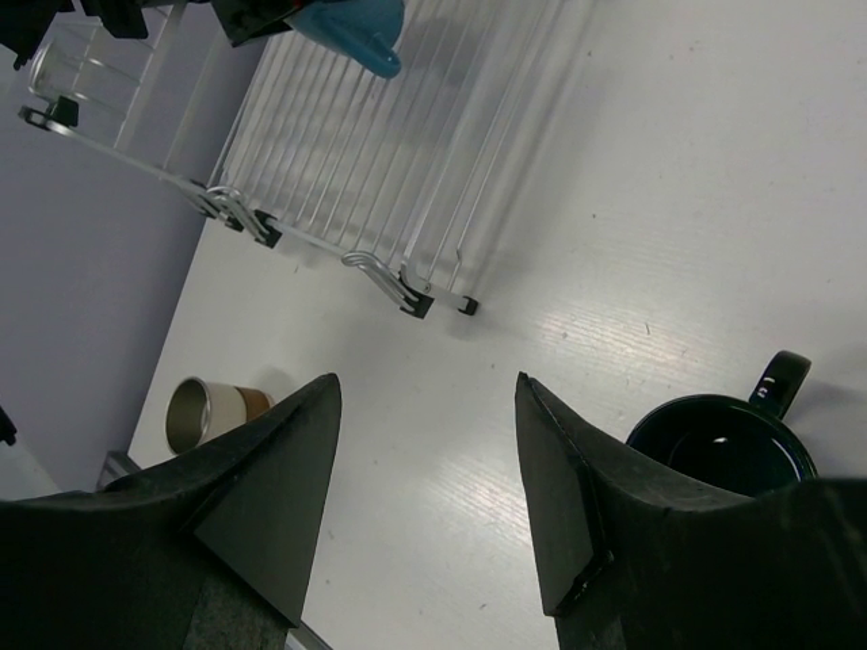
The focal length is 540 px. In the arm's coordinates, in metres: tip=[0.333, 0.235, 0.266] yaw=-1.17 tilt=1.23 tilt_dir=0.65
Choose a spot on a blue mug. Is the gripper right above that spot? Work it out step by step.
Blue mug: at (356, 27)
Spot straight below the gripper: (659, 438)
Offset right in the image ≈ -0.180 m
Offset up in the image ≈ 0.339 m
Image right, in the arm's axes = (cos(yaw), sin(yaw)) = (cos(-1.17), sin(-1.17)) = (0.390, -0.921)
Image up, in the arm's axes = (-sin(yaw), cos(yaw)) = (0.921, 0.390)
Move = offset right × image right + offset up × image up = -0.180 × (0.390, -0.921) + 0.339 × (0.921, 0.390) = (0.242, 0.298) m
Target = tip + move = (0.333, 0.235) + (0.242, 0.298) = (0.575, 0.533) m
Distance to move = √(0.242² + 0.298²) = 0.384 m
Lined up (within 0.02 m)? 0.384 ≥ 0.02, so no
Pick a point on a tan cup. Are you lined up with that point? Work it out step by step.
Tan cup: at (206, 409)
Spot straight below the gripper: (659, 438)
Offset right in the image ≈ -0.383 m
Offset up in the image ≈ 0.033 m
Image right, in the arm's axes = (cos(yaw), sin(yaw)) = (cos(-1.17), sin(-1.17)) = (0.390, -0.921)
Image up, in the arm's axes = (-sin(yaw), cos(yaw)) = (0.921, 0.390)
Move = offset right × image right + offset up × image up = -0.383 × (0.390, -0.921) + 0.033 × (0.921, 0.390) = (-0.119, 0.366) m
Target = tip + move = (0.333, 0.235) + (-0.119, 0.366) = (0.214, 0.601) m
Distance to move = √((-0.119)² + 0.366²) = 0.385 m
Lined up (within 0.02 m)? 0.385 ≥ 0.02, so no
